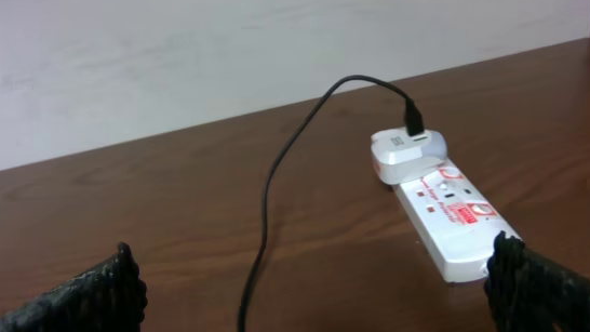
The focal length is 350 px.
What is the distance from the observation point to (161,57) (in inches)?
22.31

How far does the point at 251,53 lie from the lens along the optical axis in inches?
22.62

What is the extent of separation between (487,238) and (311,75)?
1.364 ft

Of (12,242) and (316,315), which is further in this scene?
(12,242)

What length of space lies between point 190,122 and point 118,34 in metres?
0.178

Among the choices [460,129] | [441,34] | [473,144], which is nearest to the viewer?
[473,144]

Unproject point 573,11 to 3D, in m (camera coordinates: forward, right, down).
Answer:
(0.574, 0.482, -0.267)

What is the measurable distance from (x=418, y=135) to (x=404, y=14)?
31.5cm

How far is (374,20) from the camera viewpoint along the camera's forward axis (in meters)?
0.561

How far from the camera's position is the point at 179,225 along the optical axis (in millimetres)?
407

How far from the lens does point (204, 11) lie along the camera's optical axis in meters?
0.535

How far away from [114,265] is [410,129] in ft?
0.999

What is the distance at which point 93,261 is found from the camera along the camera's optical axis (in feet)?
1.270

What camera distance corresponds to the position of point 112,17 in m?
0.531

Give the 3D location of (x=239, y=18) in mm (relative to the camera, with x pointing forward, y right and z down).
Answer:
(545, -87, -231)

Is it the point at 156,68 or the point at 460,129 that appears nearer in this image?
the point at 460,129

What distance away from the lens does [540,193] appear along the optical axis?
0.325 m

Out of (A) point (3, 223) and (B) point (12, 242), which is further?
(A) point (3, 223)

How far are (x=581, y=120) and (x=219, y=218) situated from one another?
445mm

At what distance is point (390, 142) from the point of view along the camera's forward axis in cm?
34.3

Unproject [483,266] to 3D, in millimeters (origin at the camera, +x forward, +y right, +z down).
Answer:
(259, 141, 75)

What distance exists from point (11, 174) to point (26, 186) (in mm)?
88

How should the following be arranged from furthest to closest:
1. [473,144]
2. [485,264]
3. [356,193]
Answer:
[473,144] > [356,193] > [485,264]
